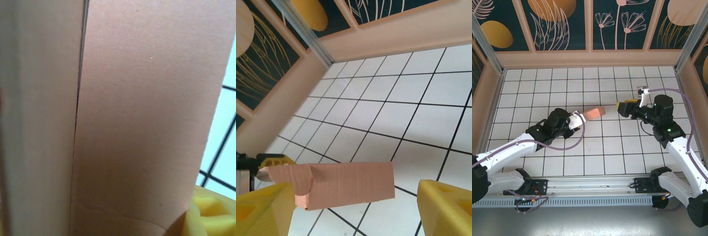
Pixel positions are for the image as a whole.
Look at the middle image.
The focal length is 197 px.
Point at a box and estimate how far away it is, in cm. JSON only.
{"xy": [345, 184], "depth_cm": 19.3}
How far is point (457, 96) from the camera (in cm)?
41.2
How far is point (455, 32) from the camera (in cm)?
51.8
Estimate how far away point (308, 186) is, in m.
0.17
